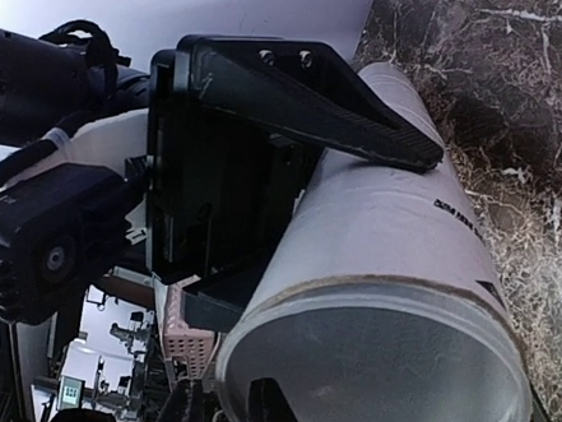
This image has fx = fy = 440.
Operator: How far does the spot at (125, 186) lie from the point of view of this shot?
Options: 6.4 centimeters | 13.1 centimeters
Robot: 13.1 centimeters
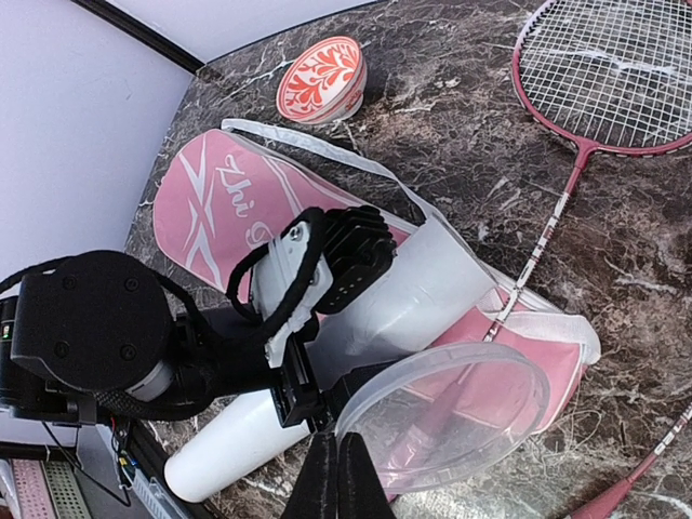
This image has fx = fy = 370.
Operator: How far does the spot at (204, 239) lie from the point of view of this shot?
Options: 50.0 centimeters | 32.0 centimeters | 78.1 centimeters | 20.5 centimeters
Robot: 50.0 centimeters
